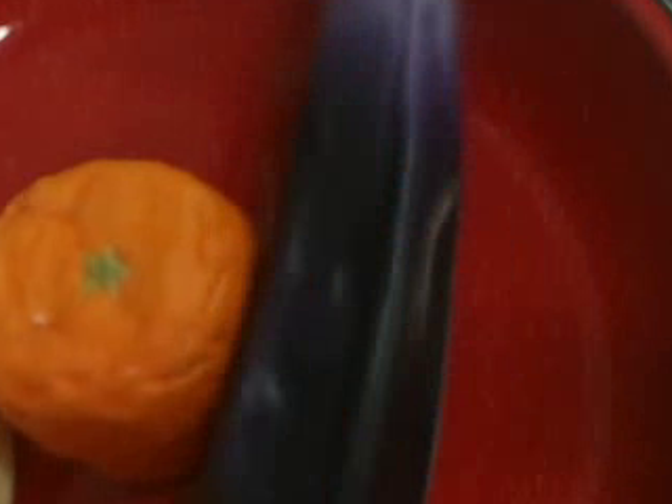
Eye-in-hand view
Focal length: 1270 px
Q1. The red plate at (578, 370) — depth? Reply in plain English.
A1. The distance from the camera to the red plate at (578, 370) is 0.262 m.

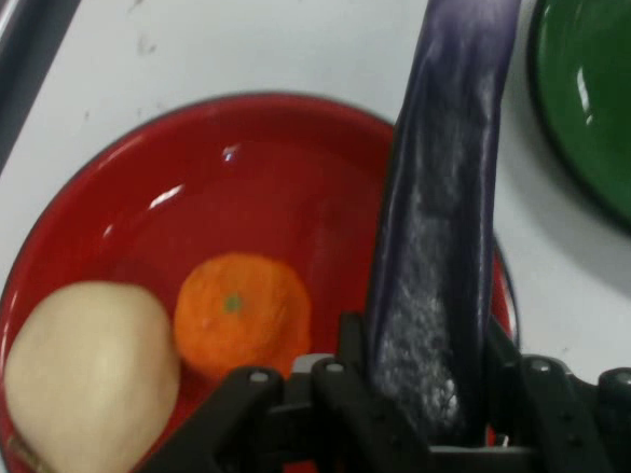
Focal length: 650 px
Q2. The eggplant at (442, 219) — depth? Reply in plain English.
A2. The distance from the camera to the eggplant at (442, 219) is 0.167 m.

